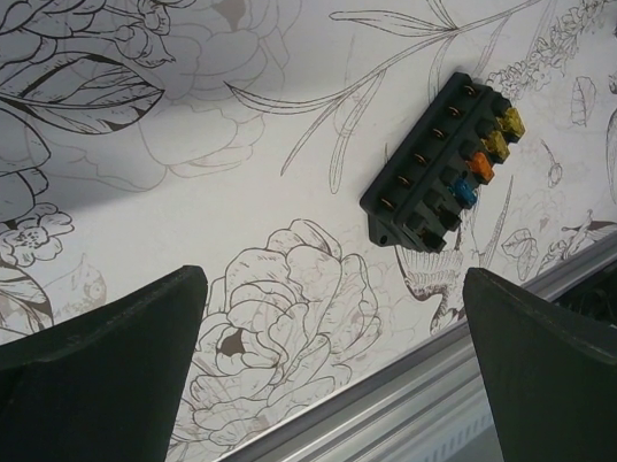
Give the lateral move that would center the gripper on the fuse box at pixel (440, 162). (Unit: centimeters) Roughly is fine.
6 cm to the right
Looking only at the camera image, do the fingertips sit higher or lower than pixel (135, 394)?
higher
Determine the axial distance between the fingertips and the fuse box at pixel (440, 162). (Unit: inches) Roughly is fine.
4 in
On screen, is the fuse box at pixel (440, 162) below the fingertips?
no
